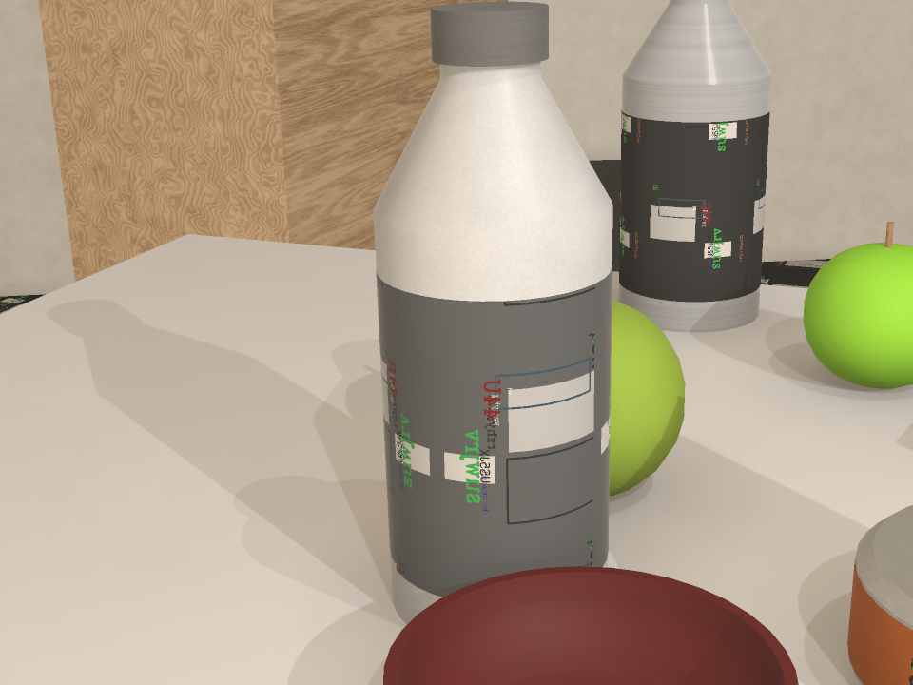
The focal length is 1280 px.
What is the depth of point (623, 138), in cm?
59.6
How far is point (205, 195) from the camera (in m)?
1.544
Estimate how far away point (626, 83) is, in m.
0.585
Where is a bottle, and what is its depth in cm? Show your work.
Position in the image: (493, 321)
Edges: (378, 315), (610, 305)
Apparent size = √((610 − 378)² + (315 − 305)²) = 232 px
Real size ≈ 6.1 cm
Distance = focal length × real size / apparent size = 1280 × 6.1 / 232 = 33.7 cm
